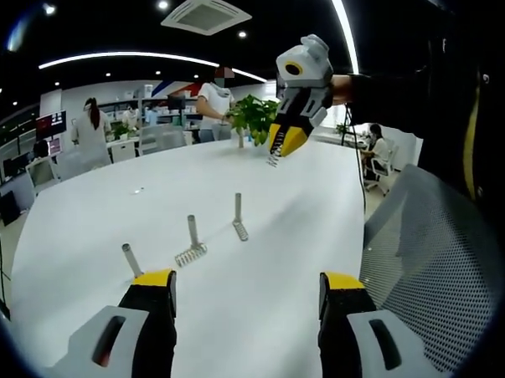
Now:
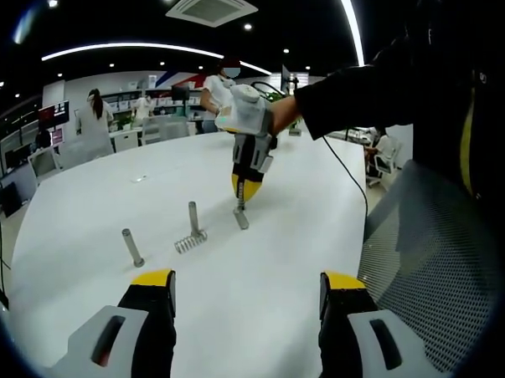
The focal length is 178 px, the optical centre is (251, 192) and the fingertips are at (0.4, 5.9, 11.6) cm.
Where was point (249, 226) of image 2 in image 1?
[248, 237]
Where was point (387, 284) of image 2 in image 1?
[388, 290]
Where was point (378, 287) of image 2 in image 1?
[380, 293]
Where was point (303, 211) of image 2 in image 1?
[302, 218]
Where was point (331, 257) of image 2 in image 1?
[330, 261]
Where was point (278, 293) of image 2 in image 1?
[278, 301]
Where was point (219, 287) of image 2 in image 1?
[221, 299]
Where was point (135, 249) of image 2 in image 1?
[135, 264]
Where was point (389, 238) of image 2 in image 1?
[390, 242]
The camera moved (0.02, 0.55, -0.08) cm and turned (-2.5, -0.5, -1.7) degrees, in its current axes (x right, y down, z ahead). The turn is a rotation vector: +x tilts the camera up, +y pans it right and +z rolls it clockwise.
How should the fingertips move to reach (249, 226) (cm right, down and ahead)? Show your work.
In image 1: (248, 237)
Lens distortion: small
Without the rotation = (248, 237) rotated by (2.5, 0.5, 1.7) degrees = (248, 229)
Shift in y = 229 - 226 = 3 px, too small to triangulate
Estimated depth ≈ 30.3 cm
Right of the camera = (x - centre x) × depth / focal length = (249 - 251) × 30.3 / 178 = -0.3 cm
Down from the camera = (y - centre y) × depth / focal length = (226 - 192) × 30.3 / 178 = 5.8 cm
From the fingertips = (right, down, depth) - fingertips = (-0.3, 5.8, 30.3) - (0.4, 5.9, 11.6) = (-0.7, -0.1, 18.7) cm
Would closing now pinch that exact spot? no
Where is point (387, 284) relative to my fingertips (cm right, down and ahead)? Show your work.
In image 1: (388, 290)
Lens distortion: too large to triangulate
Estimated depth ≈ 15.6 cm
Right of the camera ≈ 17.6 cm
Down from the camera ≈ 12.0 cm
From the fingertips = (right, down, depth) - fingertips = (17.6, 12.0, 15.6) - (0.4, 5.9, 11.6) = (17.2, 6.1, 4.0) cm
Would closing now pinch that exact spot? no
